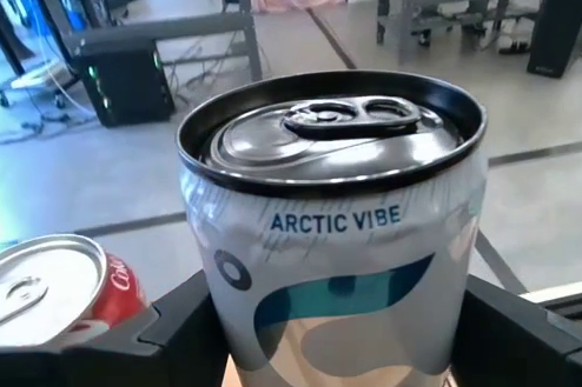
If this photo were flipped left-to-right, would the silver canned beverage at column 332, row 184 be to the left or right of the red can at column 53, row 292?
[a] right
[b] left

[b] left

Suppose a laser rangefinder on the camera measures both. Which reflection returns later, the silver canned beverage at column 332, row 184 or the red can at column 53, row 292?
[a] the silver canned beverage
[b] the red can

[b] the red can

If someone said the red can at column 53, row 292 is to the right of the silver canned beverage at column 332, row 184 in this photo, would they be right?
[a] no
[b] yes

[a] no

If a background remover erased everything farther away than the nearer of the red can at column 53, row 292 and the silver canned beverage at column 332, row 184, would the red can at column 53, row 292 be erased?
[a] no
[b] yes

[b] yes

